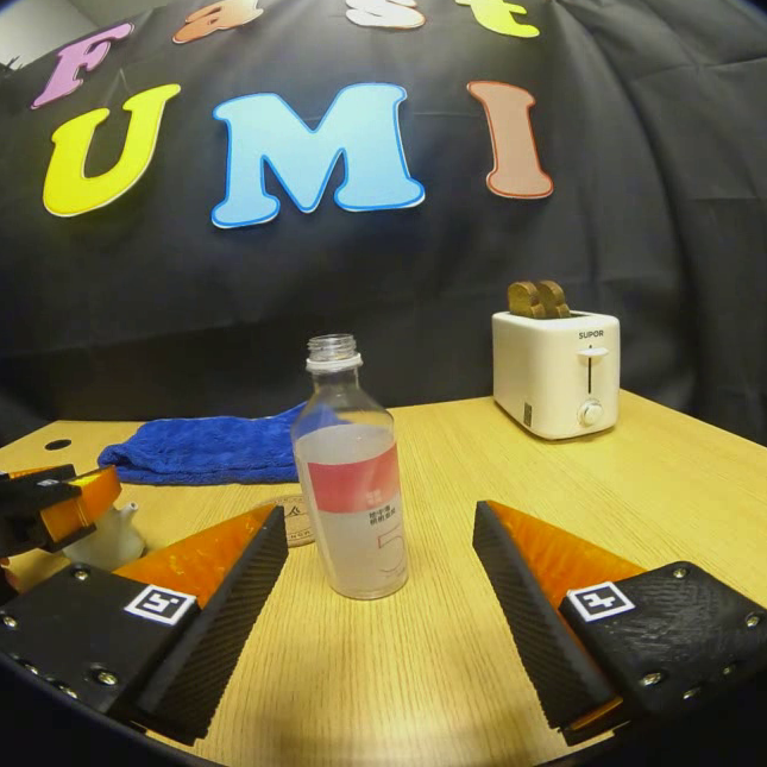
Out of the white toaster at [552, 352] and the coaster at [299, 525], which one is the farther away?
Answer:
the white toaster
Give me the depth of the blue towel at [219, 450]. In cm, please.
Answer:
roughly 40.6 cm
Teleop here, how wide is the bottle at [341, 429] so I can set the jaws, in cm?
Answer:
roughly 5.0 cm
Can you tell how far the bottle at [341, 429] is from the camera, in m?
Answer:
roughly 0.176 m
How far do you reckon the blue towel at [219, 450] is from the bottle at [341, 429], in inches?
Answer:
roughly 11.8 in
